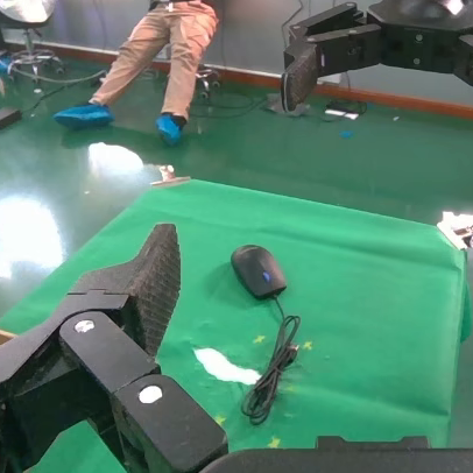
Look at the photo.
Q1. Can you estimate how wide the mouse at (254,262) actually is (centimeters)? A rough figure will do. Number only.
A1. 6

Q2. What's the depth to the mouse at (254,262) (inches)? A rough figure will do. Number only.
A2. 29

